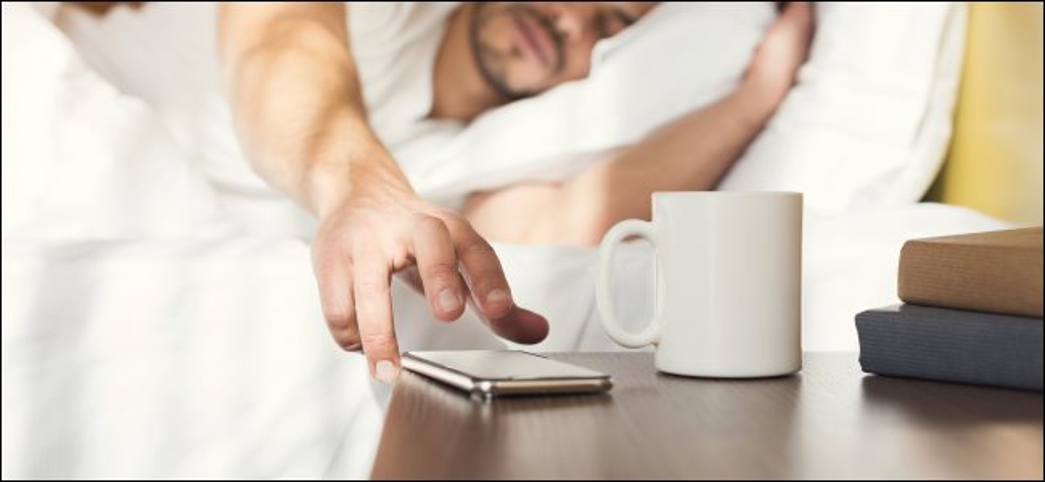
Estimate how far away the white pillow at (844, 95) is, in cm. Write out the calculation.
Edge pixels: (722, 187), (965, 3)
Physical size across the line of sight ~ 39.4 cm
Size in the image = sqrt((965 - 722)**2 + (187 - 3)**2) = 305 px
Focal length ~ 1220 px
Distance = focal length * physical size / size in the image = 1220 * 39.4 / 305 = 157.6 cm
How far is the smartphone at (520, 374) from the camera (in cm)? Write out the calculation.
Edge pixels: (416, 374), (607, 374)
Physical size across the line of sight ~ 8.7 cm
Size in the image = 607 - 416 = 191 px
Distance = focal length * physical size / size in the image = 1220 * 8.7 / 191 = 55.6 cm
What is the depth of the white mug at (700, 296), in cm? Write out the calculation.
Edge pixels: (597, 284), (801, 284)
Physical size across the line of sight ~ 10.2 cm
Size in the image = 801 - 597 = 204 px
Distance = focal length * physical size / size in the image = 1220 * 10.2 / 204 = 61.0 cm
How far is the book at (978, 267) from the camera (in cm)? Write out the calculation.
Edge pixels: (897, 272), (1042, 272)
Physical size across the line of sight ~ 6.5 cm
Size in the image = 1042 - 897 = 145 px
Distance = focal length * physical size / size in the image = 1220 * 6.5 / 145 = 54.7 cm
